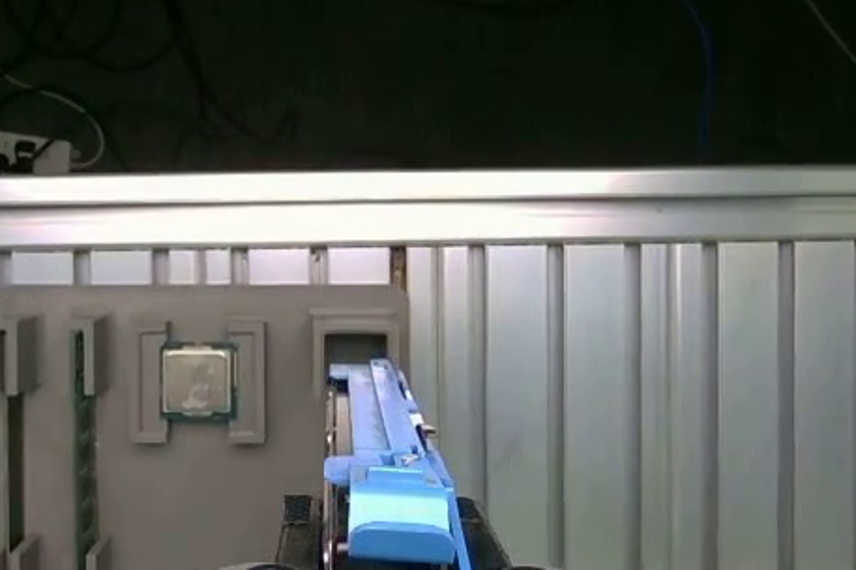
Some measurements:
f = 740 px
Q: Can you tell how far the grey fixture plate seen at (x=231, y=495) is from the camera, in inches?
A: 14.4 in.
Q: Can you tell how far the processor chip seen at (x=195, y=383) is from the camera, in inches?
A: 13.9 in.
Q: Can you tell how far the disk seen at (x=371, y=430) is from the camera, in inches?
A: 7.3 in.
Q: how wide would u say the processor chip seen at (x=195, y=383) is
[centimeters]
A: 3.6 cm.
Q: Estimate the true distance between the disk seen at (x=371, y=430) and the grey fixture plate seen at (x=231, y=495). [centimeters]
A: 20.6 cm.
